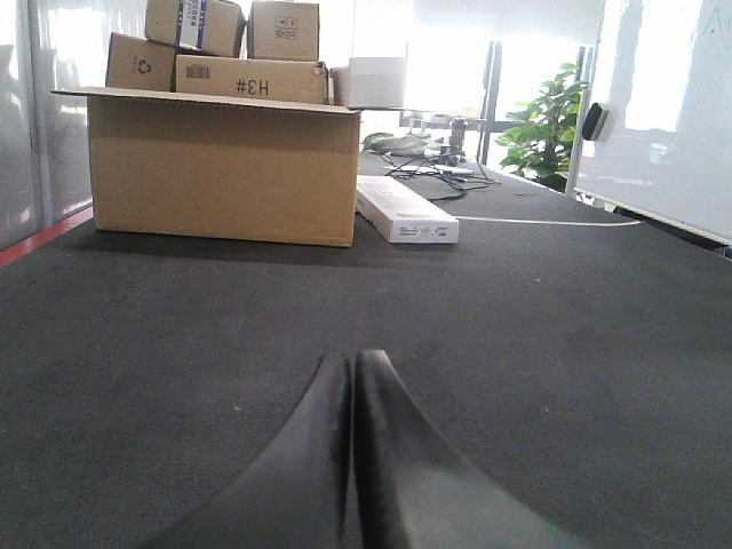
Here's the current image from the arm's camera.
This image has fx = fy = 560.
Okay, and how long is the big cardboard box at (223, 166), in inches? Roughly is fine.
17 inches
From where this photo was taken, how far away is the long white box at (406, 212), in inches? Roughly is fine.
44 inches
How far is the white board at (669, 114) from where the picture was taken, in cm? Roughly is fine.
139 centimeters
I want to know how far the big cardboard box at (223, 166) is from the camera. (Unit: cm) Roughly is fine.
95 centimeters
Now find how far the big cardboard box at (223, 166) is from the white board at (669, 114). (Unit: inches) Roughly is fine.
44 inches
